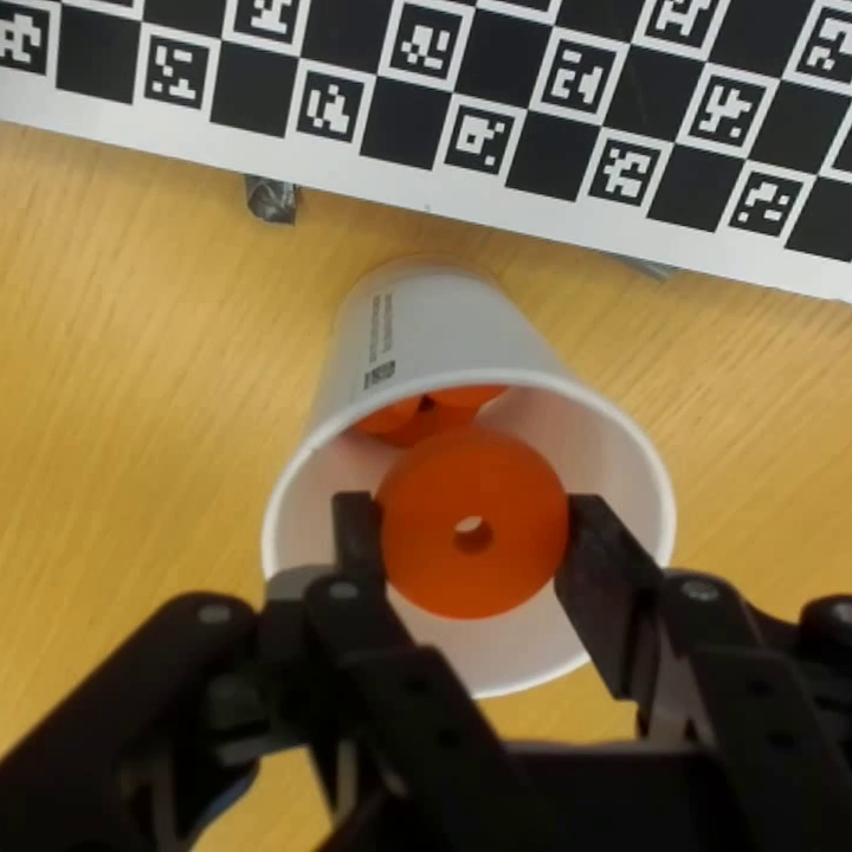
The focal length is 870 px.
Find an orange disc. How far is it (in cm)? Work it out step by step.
Position in the image: (470, 489)
Endpoints: (464, 429), (483, 616)
Size in the image = sqrt((483 - 464)^2 + (616 - 429)^2) = 188 px
True size: about 3.7 cm
Distance = focal length * true size / size in the image = 870 * 3.7 / 188 = 17.1 cm
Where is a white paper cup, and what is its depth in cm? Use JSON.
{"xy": [433, 333], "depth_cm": 18.8}
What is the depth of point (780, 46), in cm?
21.5
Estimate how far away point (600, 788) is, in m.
0.090
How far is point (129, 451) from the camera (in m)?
0.303
